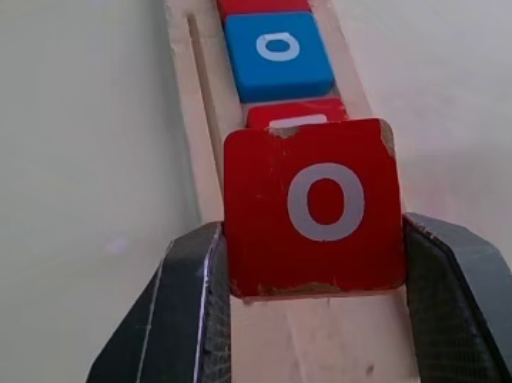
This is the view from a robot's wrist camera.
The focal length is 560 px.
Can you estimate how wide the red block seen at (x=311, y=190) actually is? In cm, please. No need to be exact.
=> 3
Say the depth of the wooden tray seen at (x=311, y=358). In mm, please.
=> 147
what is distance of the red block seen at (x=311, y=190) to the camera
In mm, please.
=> 99
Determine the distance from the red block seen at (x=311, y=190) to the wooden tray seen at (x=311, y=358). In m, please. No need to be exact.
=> 0.07
